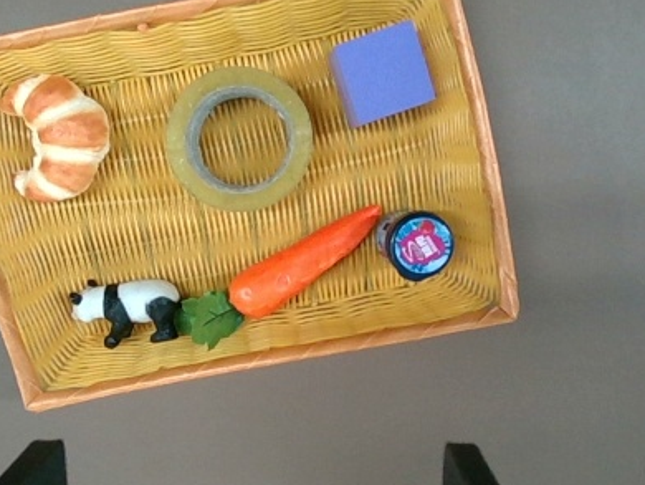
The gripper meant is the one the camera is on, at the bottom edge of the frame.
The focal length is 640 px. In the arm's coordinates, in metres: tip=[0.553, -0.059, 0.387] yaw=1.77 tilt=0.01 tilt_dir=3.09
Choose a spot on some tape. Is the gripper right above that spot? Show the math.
Tape: pixel (240, 139)
Going straight down, the gripper lands at: (281, 282)
Error right in the picture ≈ -0.033 m
Error up in the picture ≈ 0.116 m
Picture right, in the arm's axes = (cos(yaw), sin(yaw)) = (cos(1.77), sin(1.77)) = (-0.198, 0.980)
Picture up, in the arm's axes = (-sin(yaw), cos(yaw)) = (-0.980, -0.198)
Move = error right × picture right + error up × picture up = -0.033 × (-0.198, 0.980) + 0.116 × (-0.980, -0.198) = (-0.107, -0.055) m
New position = tip + move = (0.553, -0.059) + (-0.107, -0.055) = (0.446, -0.114) m
Length of the move = √((-0.107)² + (-0.055)²) = 0.120 m
Lined up (within 0.02 m)? 0.120 ≥ 0.02, so no
